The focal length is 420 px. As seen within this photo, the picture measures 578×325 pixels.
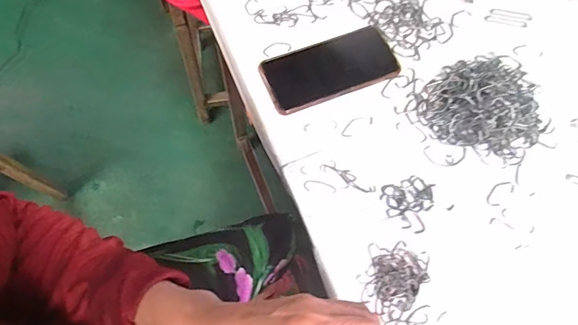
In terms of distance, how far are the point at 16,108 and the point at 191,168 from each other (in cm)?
60.8

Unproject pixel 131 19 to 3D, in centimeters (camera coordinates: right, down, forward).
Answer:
(-56.1, -51.2, 149.9)

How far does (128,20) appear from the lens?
149.9 cm

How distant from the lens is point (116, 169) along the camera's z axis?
4.348ft

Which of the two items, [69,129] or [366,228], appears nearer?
[366,228]

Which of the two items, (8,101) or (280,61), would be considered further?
(8,101)

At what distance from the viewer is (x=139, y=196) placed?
1288mm

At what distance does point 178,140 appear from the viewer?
1.373 metres

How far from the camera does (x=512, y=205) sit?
485mm

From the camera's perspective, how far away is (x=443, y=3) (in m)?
0.582

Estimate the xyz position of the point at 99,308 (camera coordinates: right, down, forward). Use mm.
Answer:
(-134, 103, 297)

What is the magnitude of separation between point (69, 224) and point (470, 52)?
0.510 meters

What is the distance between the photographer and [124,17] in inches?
59.15

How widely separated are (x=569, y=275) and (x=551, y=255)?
28 millimetres

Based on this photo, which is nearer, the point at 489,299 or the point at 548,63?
the point at 489,299

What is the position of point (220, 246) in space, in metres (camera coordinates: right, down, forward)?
(-0.101, 0.123, 0.617)

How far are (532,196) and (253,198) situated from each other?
855 millimetres

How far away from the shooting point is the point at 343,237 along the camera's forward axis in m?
0.466

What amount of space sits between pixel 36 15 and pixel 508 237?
1.678 m

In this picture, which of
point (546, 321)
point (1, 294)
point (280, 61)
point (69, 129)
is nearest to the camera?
point (1, 294)

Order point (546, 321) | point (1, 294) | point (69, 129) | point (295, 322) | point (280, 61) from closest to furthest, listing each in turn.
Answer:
point (295, 322) < point (1, 294) < point (546, 321) < point (280, 61) < point (69, 129)

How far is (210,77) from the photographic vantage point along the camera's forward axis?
1.294 meters

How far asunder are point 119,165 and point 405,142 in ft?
3.492
